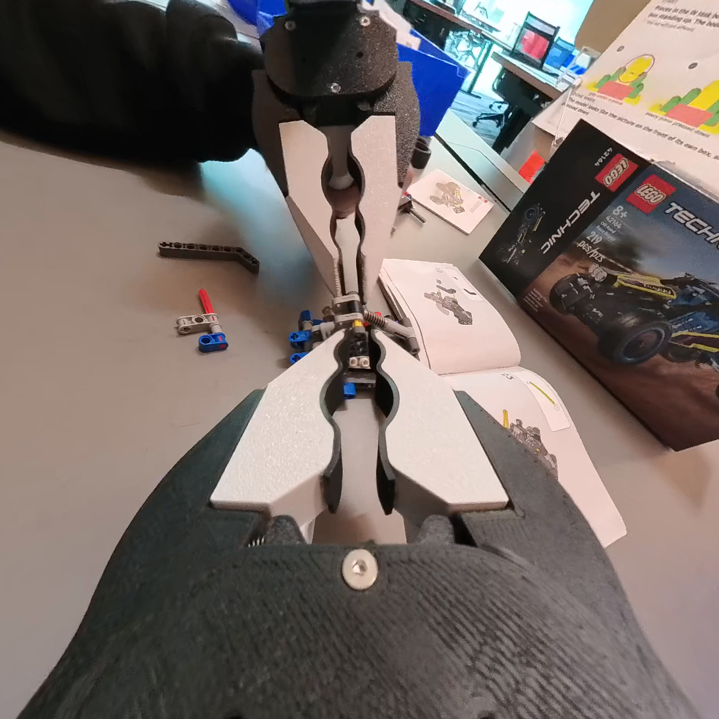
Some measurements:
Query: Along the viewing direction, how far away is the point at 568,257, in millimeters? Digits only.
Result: 275
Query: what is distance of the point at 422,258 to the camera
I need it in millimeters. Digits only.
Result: 319
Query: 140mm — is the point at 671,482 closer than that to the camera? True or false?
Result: False.
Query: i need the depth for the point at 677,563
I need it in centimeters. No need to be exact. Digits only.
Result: 20
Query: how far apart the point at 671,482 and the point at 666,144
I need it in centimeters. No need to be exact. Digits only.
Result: 33
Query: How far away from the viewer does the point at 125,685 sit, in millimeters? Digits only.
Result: 38
